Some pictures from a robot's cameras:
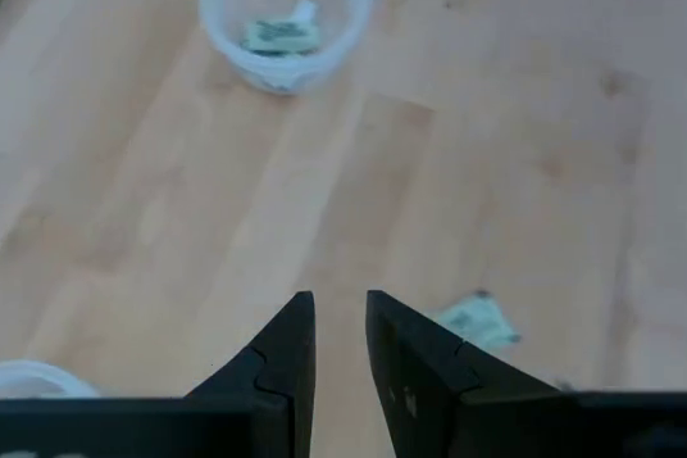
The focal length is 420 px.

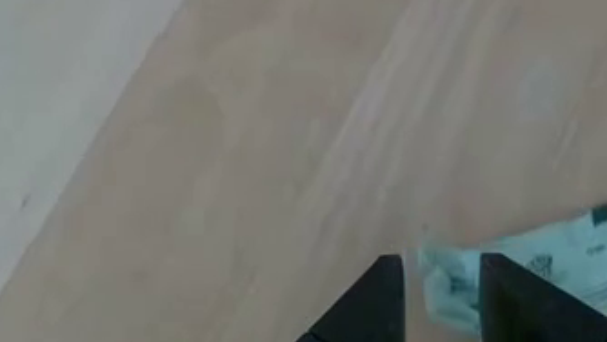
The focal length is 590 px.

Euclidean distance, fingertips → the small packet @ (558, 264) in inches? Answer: 1.2
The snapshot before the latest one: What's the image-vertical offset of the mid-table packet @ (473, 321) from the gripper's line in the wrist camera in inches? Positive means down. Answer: +3.0
